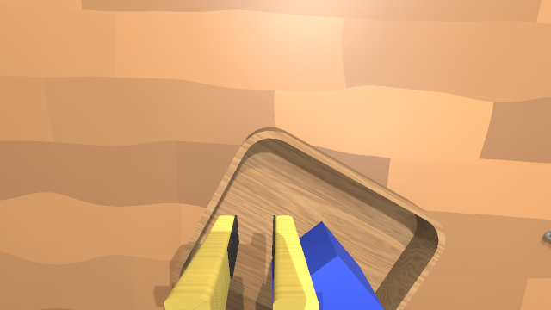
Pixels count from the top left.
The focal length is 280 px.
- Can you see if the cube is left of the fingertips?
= no
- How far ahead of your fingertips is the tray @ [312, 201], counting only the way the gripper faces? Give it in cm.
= 7.1
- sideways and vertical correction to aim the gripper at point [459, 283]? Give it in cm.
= 14.7 right, then 10.2 down
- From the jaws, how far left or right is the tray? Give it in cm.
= 3.3 right
